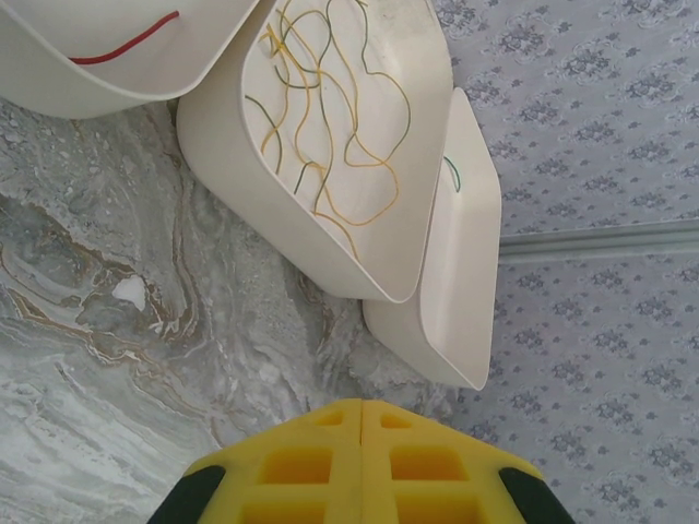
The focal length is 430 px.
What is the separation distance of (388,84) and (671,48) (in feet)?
1.060

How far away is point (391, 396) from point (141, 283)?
1.131ft

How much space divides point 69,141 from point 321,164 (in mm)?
226

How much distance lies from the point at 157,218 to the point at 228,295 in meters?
0.075

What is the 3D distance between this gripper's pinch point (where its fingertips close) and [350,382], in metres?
0.361

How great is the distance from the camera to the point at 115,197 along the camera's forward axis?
0.247 m

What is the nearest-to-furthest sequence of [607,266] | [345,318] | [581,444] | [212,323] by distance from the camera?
[212,323]
[345,318]
[581,444]
[607,266]

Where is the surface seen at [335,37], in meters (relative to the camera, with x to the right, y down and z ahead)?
(-0.020, -0.238, 0.451)

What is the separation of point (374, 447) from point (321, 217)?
35.1cm

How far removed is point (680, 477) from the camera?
1.898ft

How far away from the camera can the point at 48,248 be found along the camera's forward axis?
21.6 centimetres

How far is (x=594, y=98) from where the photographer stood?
55.5 centimetres

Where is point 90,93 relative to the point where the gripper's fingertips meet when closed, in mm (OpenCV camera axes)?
(-112, -106, 84)

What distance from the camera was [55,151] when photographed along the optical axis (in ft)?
0.726

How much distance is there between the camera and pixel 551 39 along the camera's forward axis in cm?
50.3

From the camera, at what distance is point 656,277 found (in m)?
0.720

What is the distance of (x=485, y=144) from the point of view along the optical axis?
0.664m

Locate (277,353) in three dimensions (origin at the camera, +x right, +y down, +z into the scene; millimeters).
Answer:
(-64, 75, 355)

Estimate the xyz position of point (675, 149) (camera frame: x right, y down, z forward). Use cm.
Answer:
(45.0, -16.0, 59.5)

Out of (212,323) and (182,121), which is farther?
(212,323)

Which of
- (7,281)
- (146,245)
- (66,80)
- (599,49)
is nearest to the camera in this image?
(66,80)

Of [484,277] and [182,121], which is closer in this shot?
[182,121]

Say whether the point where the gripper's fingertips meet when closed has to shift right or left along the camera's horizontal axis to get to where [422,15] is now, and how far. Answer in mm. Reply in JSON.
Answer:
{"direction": "right", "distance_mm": 79}

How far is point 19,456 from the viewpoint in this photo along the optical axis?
0.657 ft

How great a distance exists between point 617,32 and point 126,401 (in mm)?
594

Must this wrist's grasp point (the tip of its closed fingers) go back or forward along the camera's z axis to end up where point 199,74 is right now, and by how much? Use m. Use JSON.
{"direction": "forward", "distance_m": 0.113}

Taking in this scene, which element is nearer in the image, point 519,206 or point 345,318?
point 345,318
